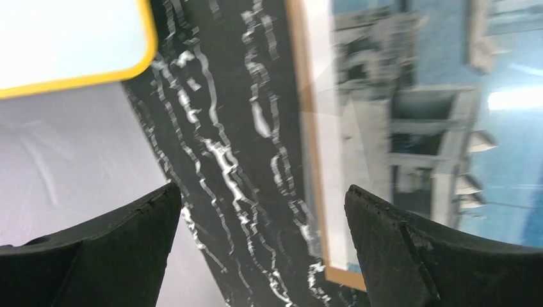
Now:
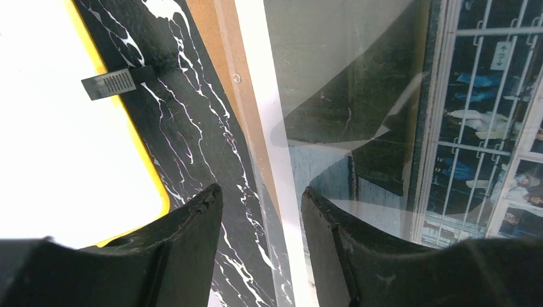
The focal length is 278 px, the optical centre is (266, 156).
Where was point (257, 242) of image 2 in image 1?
[253, 99]
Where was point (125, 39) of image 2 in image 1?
out of view
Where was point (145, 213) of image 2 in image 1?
[124, 53]
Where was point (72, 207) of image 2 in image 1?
[33, 14]
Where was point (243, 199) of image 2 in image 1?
[247, 34]
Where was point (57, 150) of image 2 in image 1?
out of view
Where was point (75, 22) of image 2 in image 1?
out of view
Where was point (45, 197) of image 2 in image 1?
out of view
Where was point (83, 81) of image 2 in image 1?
out of view
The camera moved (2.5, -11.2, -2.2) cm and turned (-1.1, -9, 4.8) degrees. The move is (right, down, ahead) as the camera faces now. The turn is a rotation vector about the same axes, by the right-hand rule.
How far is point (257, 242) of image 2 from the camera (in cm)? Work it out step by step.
Same point in image 1: (253, 99)
Lens distortion: small
With the camera's turn undone = (253, 99) rotated by (1.1, 9, -4.8) degrees = (292, 93)
Disparity in y = 93 - 242 = -149 px
Pixels from centre = 93 - 156 = -63 px
Depth = (focal length · move down - pixels from centre · move ahead) / disparity = (278 · (-11.2) - (-63) · (-2.2)) / (-149) = (-3113.6 - 138.6) / (-149) = -3252.2 / (-149) = 21.8 cm
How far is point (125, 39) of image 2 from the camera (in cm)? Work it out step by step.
Same point in image 1: out of view, so can't triangulate
Depth by eye ≈ 17.9 cm
